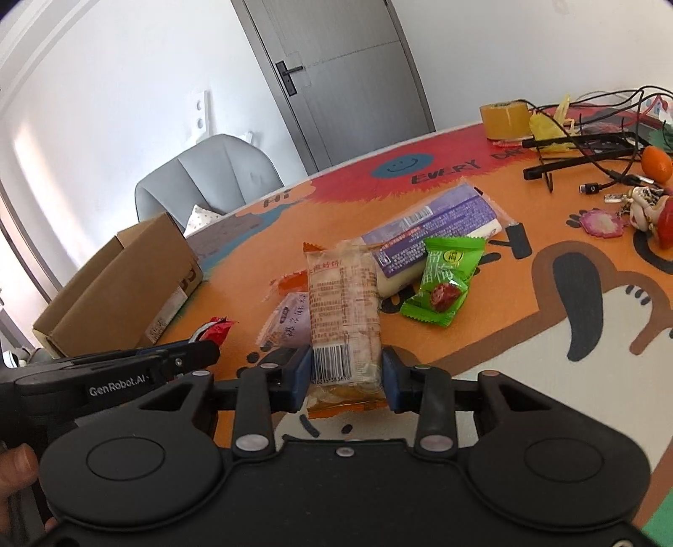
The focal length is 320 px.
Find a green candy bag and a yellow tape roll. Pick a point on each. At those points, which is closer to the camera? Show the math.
Green candy bag: pixel (452, 263), depth ≈ 18.8 cm
Yellow tape roll: pixel (505, 120), depth ≈ 38.1 cm
Depths: 18.8 < 38.1
Closer to the camera: green candy bag
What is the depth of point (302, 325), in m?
0.203
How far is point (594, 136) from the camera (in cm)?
29.4
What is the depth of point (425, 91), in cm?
166.3
